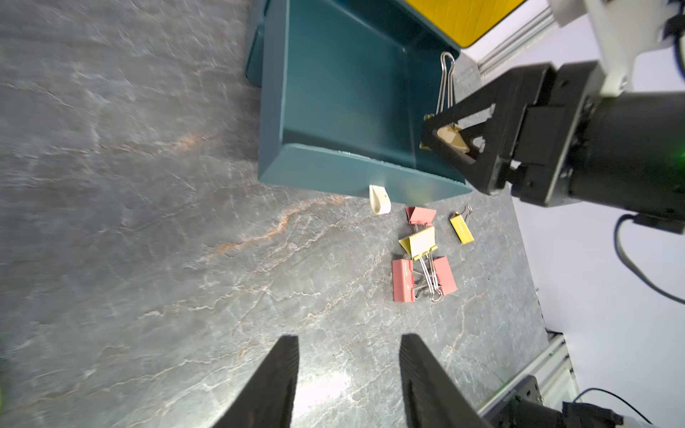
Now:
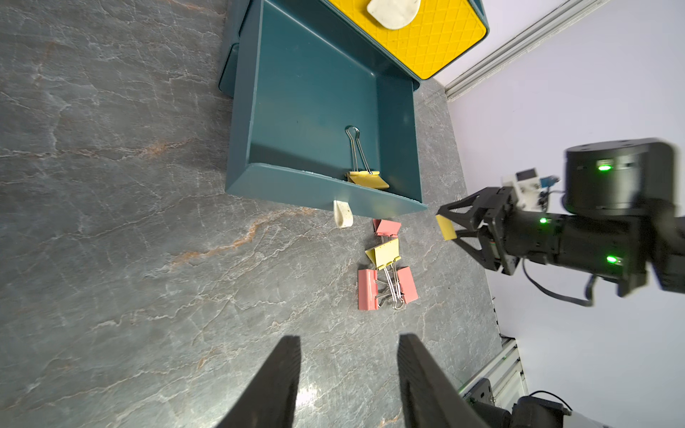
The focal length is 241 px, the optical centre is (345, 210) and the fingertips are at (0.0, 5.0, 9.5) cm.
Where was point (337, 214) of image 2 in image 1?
[374, 200]
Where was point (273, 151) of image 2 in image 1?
[305, 135]
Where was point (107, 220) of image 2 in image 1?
[147, 213]
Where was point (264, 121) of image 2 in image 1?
[294, 105]
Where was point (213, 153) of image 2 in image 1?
[243, 143]
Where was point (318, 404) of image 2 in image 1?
[356, 397]
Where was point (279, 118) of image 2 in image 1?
[309, 102]
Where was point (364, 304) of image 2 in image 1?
[400, 296]
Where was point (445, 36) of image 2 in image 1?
out of view
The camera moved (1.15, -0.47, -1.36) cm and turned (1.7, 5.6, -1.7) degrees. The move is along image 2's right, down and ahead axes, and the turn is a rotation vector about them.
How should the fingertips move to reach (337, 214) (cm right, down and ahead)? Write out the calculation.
Match in image 1: (374, 200)
Lens distortion: small
With the camera's turn undone = (374, 200) rotated by (-1.7, -5.6, 1.7) degrees = (350, 208)
Shift in x = 350 - 337 = 13 px
Pixels from centre = 350 - 345 = 5 px
Depth = (focal length * move right - pixels from centre * move ahead) / shift = (241 * 1.15 - 5 * (-1.36)) / 13 = (277.15 - (-6.8)) / 13 = 283.95 / 13 = 21.8 cm
Right of the camera = (x - centre x) * depth / focal length = (337 - 345) * 21.8 / 241 = -0.7 cm
Down from the camera = (y - centre y) * depth / focal length = (214 - 210) * 21.8 / 241 = 0.4 cm
From the fingertips = (right, down, depth) - fingertips = (-0.7, 0.4, 21.8) - (0.0, 5.0, 9.5) = (-0.7, -4.6, 12.3) cm
Between the fingers? no
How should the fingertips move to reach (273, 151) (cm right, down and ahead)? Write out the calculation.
Match in image 1: (305, 135)
Lens distortion: small, but non-square pixels can throw off triangulation
Depth by eye: about 22.6 cm
Right of the camera: about -6.7 cm
Down from the camera: about -5.2 cm
From the fingertips = (right, down, depth) - fingertips = (-6.7, -5.2, 22.6) - (0.0, 5.0, 9.5) = (-6.7, -10.2, 13.1) cm
Between the fingers? no
